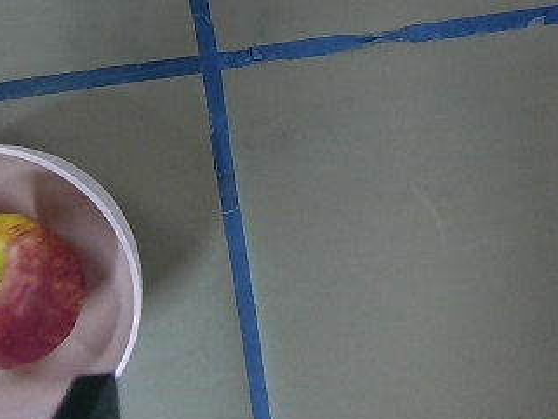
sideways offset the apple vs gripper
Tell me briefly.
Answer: 0.156 m left or so.
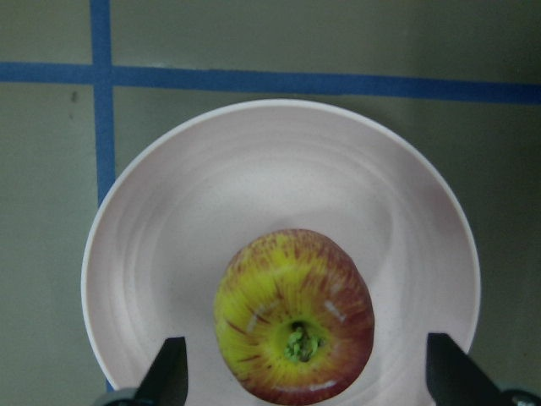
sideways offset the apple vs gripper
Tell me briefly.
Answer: 0.004 m left or so.
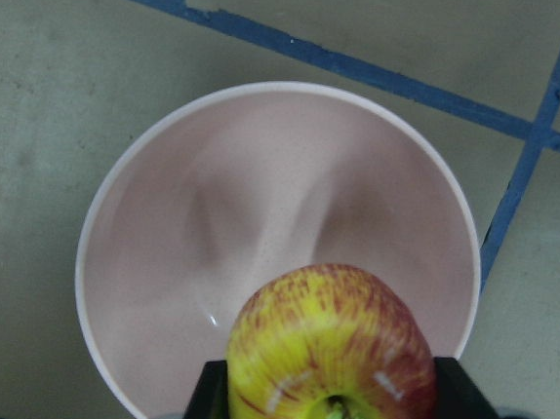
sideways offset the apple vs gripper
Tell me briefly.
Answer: 0.002 m left or so.
